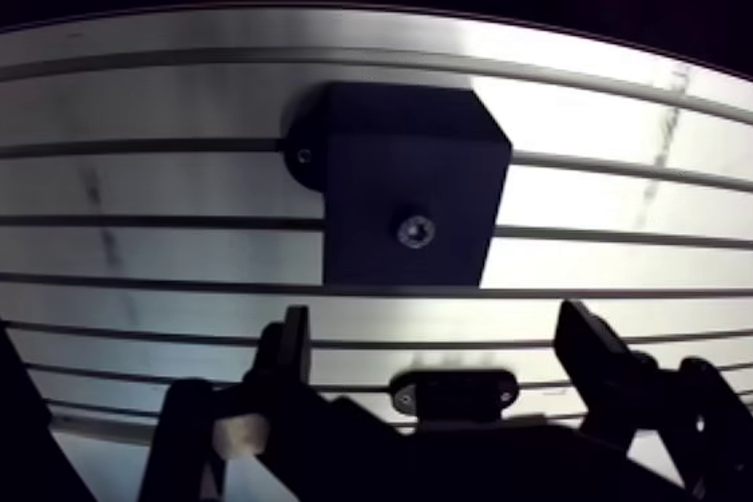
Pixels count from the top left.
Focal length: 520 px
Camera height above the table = 250 millimeters.
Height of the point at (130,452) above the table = 15 millimeters.
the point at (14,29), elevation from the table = 0 millimeters.
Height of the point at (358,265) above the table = 71 millimeters.
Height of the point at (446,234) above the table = 70 millimeters.
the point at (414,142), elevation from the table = 69 millimeters.
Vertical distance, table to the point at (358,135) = 69 millimeters.
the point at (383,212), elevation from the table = 70 millimeters.
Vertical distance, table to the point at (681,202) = 0 millimeters.
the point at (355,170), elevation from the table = 70 millimeters.
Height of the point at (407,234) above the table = 77 millimeters.
